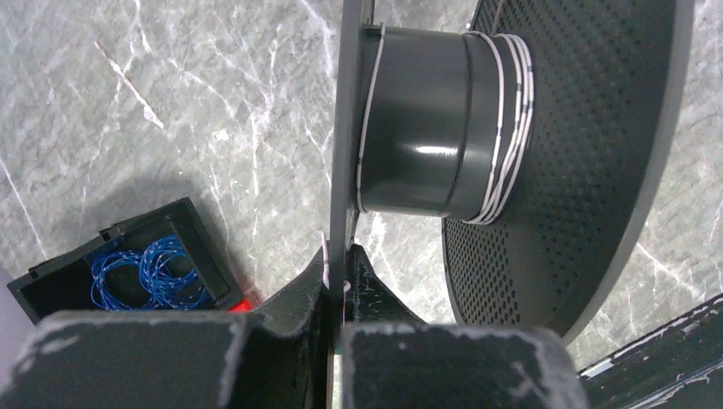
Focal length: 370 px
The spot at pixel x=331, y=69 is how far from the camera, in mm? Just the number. 353
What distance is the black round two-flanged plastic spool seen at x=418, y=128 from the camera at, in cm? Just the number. 13.7
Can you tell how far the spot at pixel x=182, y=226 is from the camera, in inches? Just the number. 14.3
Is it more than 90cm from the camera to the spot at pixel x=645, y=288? Nope
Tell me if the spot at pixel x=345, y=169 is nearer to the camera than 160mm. Yep
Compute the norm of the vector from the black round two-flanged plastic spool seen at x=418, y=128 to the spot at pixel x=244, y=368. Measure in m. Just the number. 0.116
